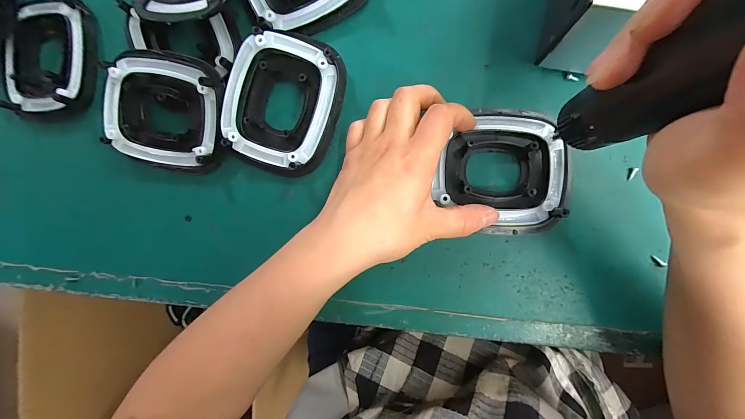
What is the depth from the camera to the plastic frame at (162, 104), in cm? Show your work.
Edge pixels: (102, 111), (219, 111)
Real size across the line of sight: about 9.7 cm
Size in pixels = 219 - 102 = 117 px
Focal length: about 320 px
Distance from the camera = focal length * real size / size in pixels = 320 * 9.7 / 117 = 26.5 cm
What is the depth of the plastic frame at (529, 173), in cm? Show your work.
Edge pixels: (435, 173), (568, 173)
Real size across the line of sight: about 10.1 cm
Size in pixels = 568 - 435 = 133 px
Distance from the camera = focal length * real size / size in pixels = 320 * 10.1 / 133 = 24.3 cm
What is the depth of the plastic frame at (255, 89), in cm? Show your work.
Edge pixels: (303, 35), (263, 168)
Real size across the line of sight: about 11.1 cm
Size in pixels = sqrt((303 - 263)^2 + (168 - 35)^2) = 139 px
Distance from the camera = focal length * real size / size in pixels = 320 * 11.1 / 139 = 25.6 cm
